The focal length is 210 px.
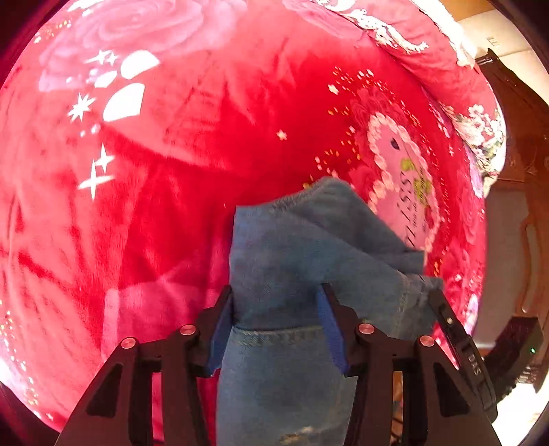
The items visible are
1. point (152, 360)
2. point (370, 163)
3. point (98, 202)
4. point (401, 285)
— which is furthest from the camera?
point (370, 163)

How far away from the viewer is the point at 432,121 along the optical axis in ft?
1.106

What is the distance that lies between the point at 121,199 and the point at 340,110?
0.222 m

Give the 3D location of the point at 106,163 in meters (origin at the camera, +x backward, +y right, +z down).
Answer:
(-0.101, -0.113, -0.044)

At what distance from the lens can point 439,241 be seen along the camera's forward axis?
10.95 inches

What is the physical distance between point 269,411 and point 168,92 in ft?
0.781

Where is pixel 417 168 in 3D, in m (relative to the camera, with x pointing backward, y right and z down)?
(-0.259, 0.214, -0.093)

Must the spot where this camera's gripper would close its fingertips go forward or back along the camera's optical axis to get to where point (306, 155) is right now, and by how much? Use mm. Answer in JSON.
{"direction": "forward", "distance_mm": 40}

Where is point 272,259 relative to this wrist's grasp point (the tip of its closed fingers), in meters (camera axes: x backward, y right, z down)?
(0.011, -0.002, -0.018)

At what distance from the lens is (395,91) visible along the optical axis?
27.1cm

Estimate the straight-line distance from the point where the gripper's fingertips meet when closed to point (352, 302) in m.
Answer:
0.054

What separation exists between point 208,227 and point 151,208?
0.130 ft

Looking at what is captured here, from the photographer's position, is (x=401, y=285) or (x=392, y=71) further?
(x=392, y=71)

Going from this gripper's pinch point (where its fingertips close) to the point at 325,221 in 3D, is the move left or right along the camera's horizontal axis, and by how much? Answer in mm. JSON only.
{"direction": "right", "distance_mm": 37}

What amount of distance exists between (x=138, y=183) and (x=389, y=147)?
27.5cm

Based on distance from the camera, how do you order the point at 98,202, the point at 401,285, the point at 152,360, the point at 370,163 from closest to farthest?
1. the point at 152,360
2. the point at 98,202
3. the point at 401,285
4. the point at 370,163

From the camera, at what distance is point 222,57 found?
0.463 feet

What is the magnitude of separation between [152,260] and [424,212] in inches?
12.99

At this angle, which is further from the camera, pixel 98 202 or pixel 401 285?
pixel 401 285

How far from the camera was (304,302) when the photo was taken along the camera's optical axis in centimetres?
12.1

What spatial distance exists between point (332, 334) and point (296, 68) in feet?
0.783

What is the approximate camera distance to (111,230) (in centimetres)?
10.1

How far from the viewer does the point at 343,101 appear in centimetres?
20.2

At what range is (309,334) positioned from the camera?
11.8 centimetres

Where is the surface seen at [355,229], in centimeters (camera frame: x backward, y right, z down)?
(-16.7, 6.6, 0.0)

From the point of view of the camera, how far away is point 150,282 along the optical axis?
0.359ft

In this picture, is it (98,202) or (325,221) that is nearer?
(98,202)
